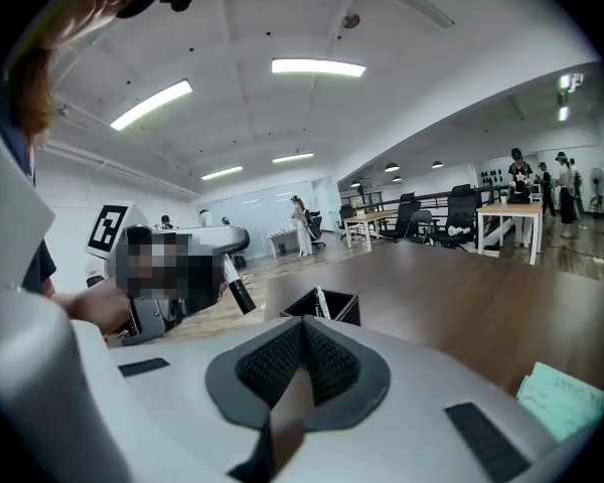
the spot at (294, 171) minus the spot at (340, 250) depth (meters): 1.22
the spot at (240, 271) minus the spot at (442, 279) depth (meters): 3.45
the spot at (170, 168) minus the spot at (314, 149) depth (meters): -1.63
